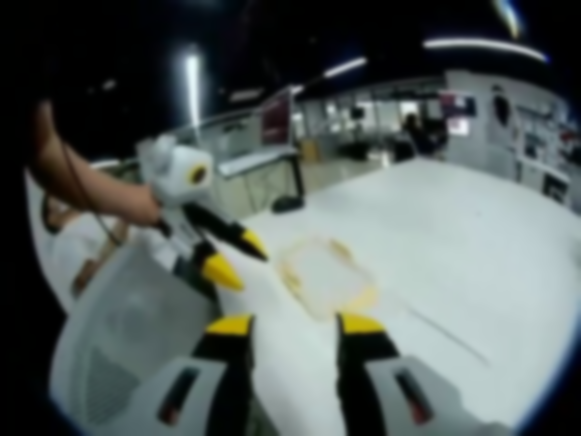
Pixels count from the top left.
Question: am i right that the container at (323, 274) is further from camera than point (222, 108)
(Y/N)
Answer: N

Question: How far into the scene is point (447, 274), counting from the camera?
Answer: About 0.22 m

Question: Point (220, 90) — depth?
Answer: About 3.61 m

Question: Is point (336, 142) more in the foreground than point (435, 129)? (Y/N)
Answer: N

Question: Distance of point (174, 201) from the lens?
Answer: About 0.19 m

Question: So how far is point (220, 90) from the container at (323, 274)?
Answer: About 5.06 m

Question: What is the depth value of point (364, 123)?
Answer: About 4.59 m

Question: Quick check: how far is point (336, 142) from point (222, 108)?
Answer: About 3.27 m

